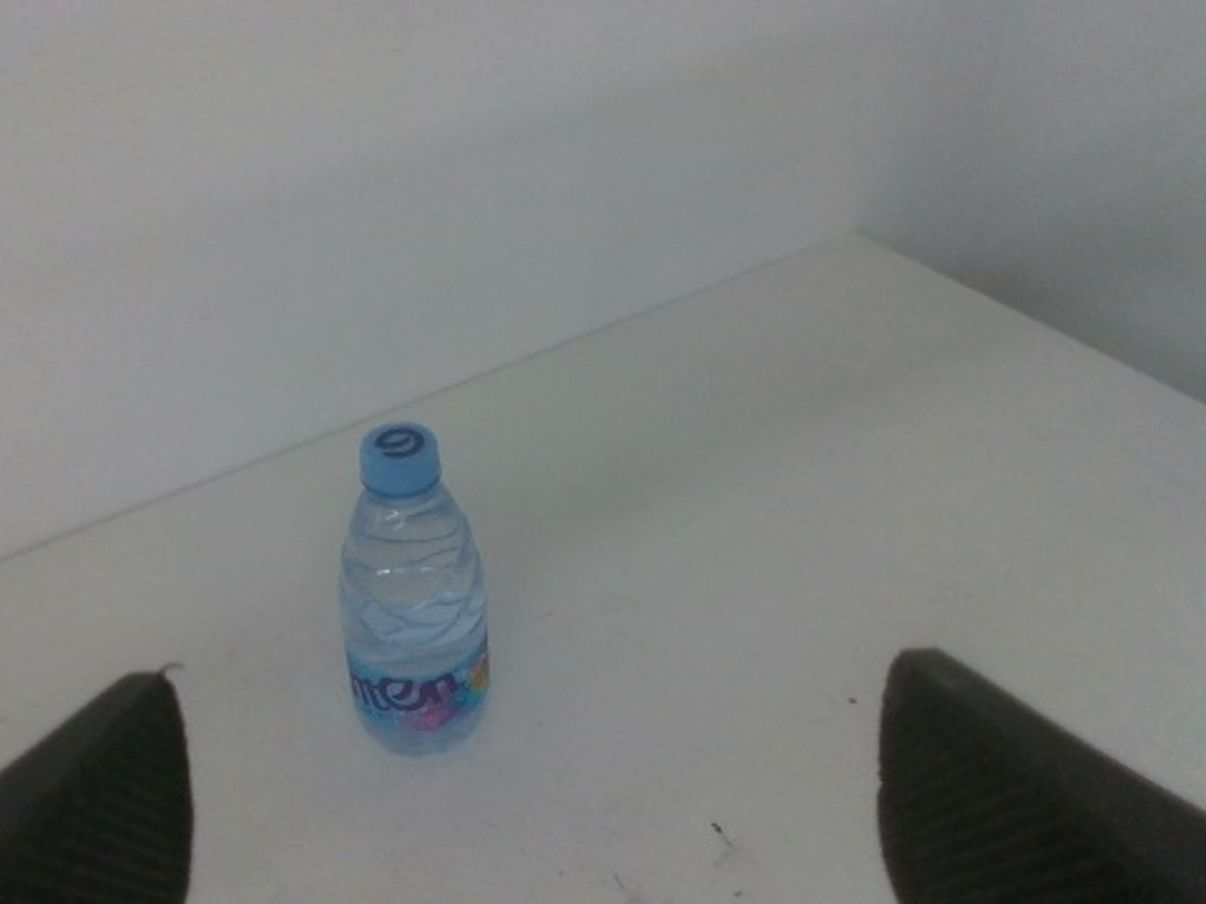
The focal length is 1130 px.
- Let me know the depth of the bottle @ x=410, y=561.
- About 458 mm from the camera.
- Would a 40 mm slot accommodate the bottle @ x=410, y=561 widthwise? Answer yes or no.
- No.
